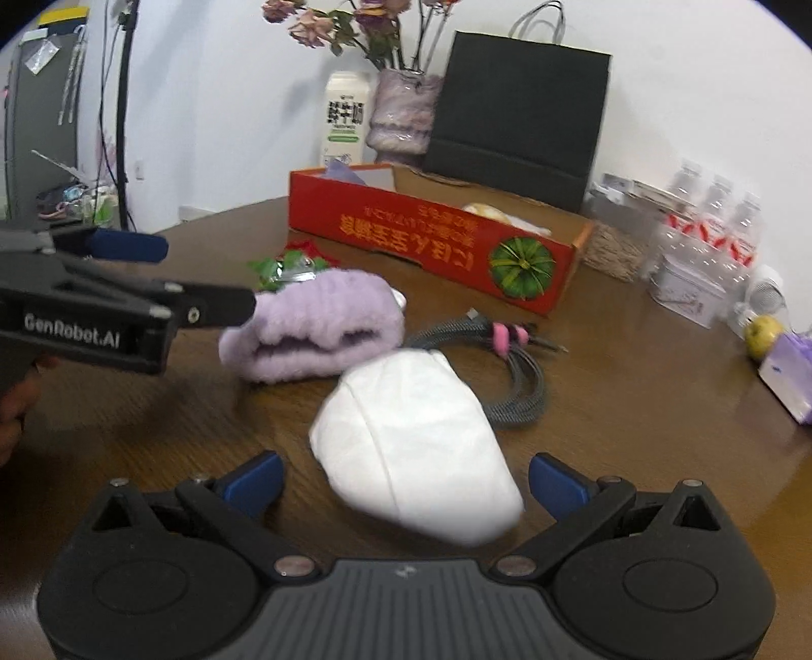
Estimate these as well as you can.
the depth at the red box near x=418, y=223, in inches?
approx. 13.2 in
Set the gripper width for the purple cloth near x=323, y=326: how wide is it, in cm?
approx. 5.4 cm
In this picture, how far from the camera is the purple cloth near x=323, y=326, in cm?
approx. 18.4 cm
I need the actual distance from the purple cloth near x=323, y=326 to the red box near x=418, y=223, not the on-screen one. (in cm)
approx. 19.8 cm
